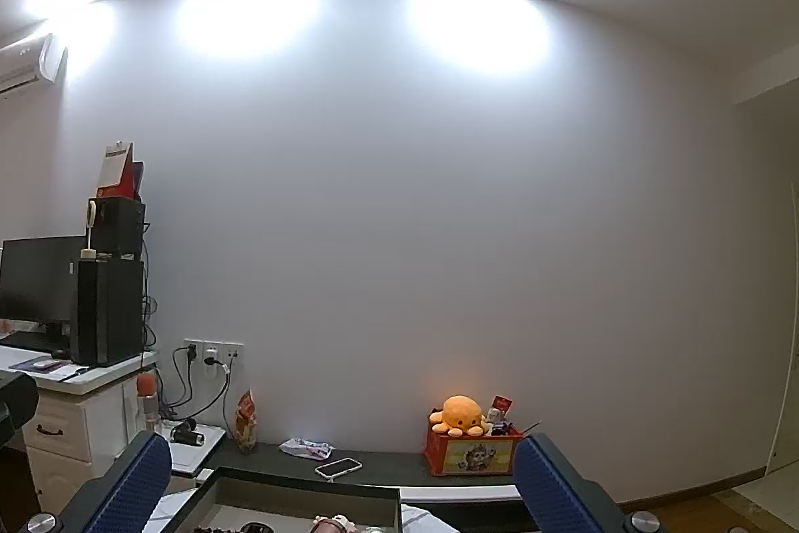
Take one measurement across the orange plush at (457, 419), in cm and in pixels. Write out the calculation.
True span ≈ 14.2 cm
Edge pixels: (457, 395), (458, 436)
Span in the image = √((458 − 457)² + (436 − 395)²) = 41 px
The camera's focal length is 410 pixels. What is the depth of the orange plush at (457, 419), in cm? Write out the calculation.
Distance from the camera = focal length × true span / span in the image = 410 × 14.2 / 41 = 142.0 cm
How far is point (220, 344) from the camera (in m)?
1.533
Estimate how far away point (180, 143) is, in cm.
146.3
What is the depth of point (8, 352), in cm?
122.3
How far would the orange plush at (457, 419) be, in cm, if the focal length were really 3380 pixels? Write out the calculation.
Distance from the camera = focal length × true span / span in the image = 3380 × 14.2 / 41 = 1170.6 cm
